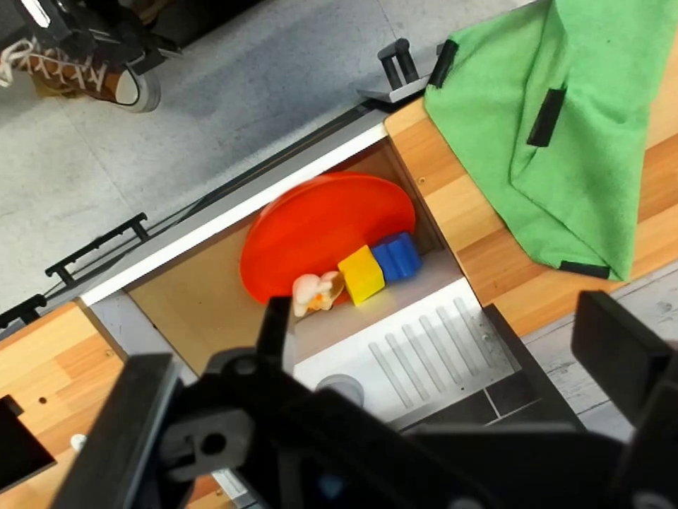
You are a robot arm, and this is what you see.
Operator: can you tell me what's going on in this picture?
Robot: a robot's camera looks down at a toy-kitchen-like setup with wooden counters, a sunken area holding a few colourful items, a cloth off to one side and someone's shoe on the floor.
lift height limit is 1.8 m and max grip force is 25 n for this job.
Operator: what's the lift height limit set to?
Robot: 1.8 m
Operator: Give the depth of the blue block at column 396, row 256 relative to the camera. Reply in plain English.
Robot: It's 20.8 inches away.
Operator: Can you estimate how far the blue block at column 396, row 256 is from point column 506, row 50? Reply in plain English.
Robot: Roughly 8.4 inches.
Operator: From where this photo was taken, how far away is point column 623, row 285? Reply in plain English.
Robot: Roughly 18.9 inches from the viewpoint.
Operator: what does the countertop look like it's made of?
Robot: it looks like it's made of wood.
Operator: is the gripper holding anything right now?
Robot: no, it doesn't look like it's holding anything.
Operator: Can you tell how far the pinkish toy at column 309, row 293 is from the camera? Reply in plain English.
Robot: Estimated at 21.1 inches.
